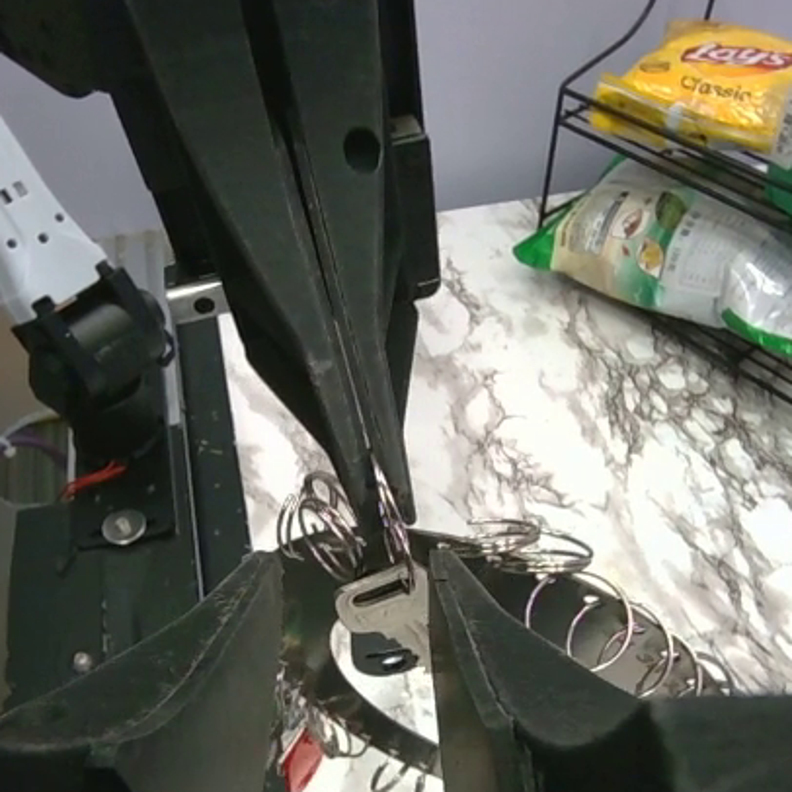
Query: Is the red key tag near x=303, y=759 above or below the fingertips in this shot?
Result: Below.
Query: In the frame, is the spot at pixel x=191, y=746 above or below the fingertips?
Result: Below.
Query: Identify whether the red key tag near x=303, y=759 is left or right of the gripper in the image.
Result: Left.
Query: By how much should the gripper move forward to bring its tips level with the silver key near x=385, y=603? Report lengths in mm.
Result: Approx. 8 mm.
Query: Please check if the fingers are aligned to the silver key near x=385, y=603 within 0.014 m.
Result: No.
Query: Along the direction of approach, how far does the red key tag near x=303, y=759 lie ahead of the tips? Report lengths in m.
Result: Approx. 0.073 m.
